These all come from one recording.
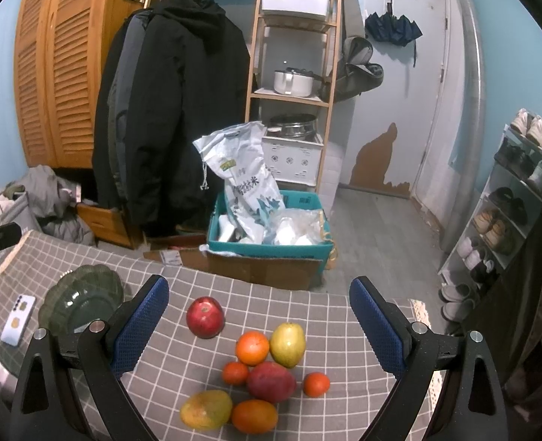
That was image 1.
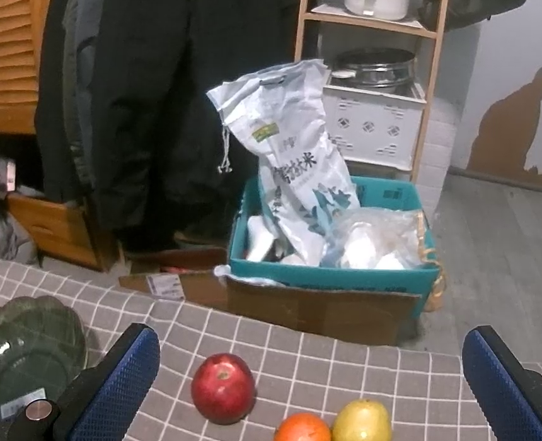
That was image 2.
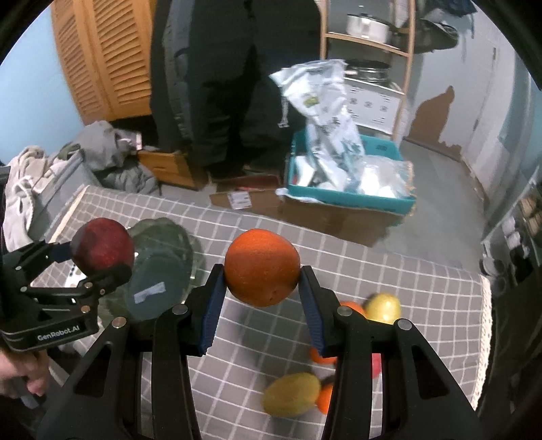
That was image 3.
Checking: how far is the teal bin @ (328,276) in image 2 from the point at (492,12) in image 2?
Around 67.6 cm.

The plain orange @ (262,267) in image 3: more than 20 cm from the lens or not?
No.

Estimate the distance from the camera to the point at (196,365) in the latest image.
Around 24.2 cm.

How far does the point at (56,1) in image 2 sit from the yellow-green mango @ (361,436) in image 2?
Around 86.4 cm.

